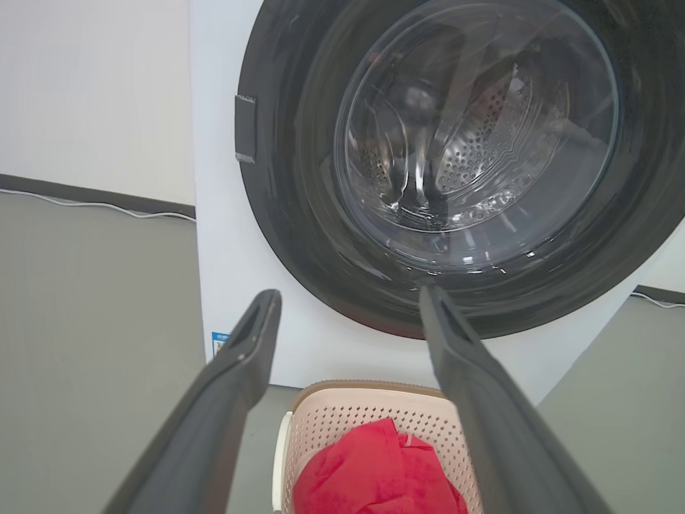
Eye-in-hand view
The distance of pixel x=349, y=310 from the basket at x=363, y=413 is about 16.5 cm.
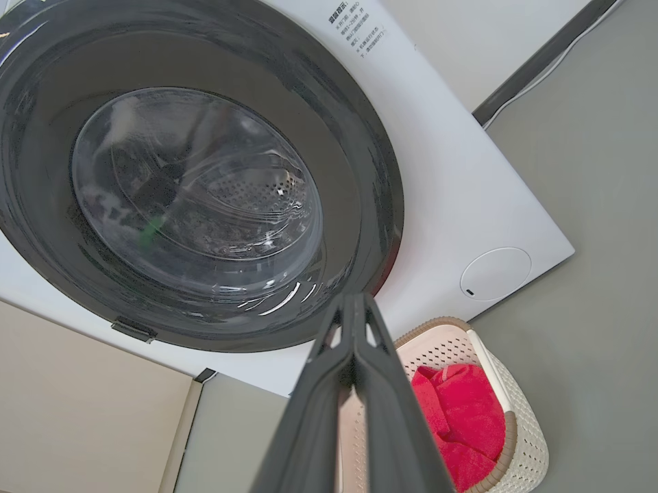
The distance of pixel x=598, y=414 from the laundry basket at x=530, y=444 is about 11.6 cm.
